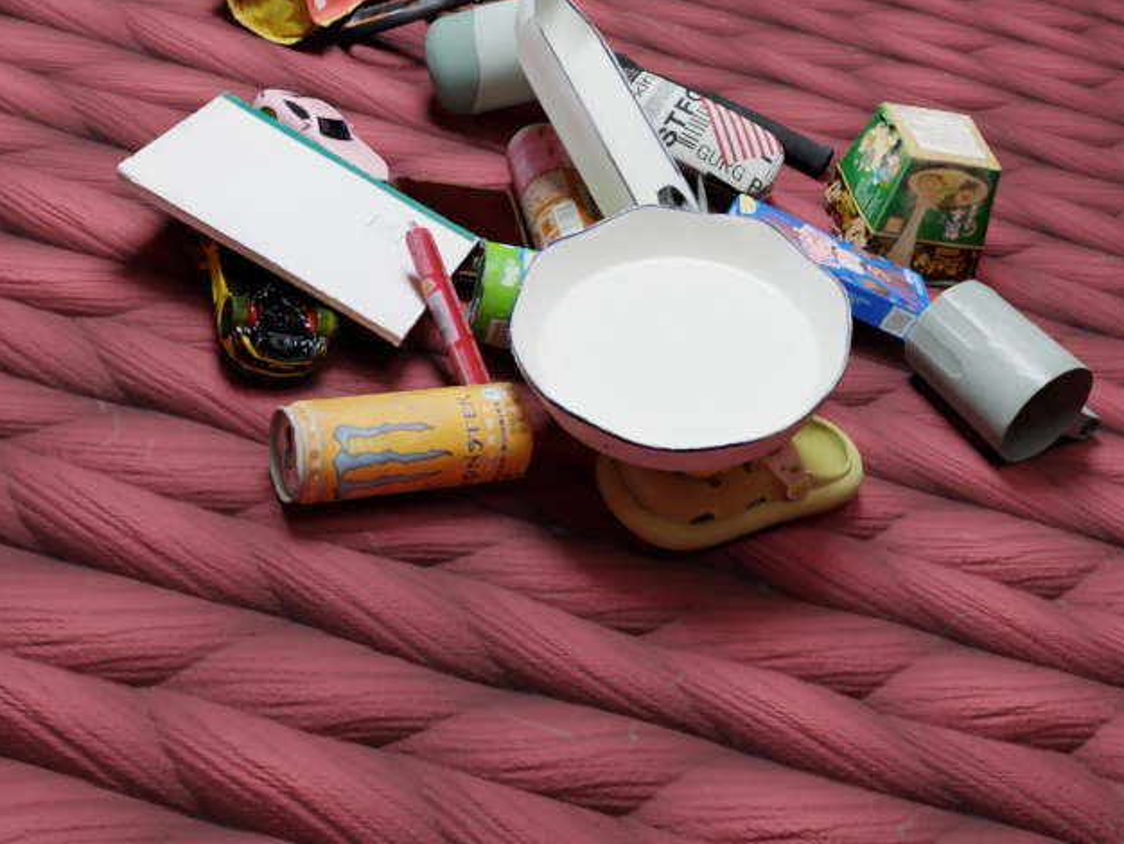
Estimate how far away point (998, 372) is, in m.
1.12
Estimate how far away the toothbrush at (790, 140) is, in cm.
140.8
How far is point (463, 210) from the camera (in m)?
1.16
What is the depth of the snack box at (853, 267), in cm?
121.1
